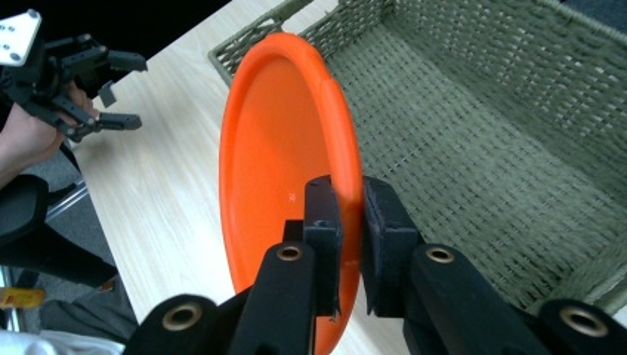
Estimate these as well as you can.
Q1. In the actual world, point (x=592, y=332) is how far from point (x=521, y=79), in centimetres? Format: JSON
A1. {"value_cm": 36.9}

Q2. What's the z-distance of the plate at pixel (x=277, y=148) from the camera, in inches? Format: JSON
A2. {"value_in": 7.9}

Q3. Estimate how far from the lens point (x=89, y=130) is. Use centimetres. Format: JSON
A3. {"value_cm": 36.3}

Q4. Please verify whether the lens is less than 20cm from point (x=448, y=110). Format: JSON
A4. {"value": false}

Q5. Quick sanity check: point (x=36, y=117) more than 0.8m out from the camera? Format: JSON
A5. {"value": false}

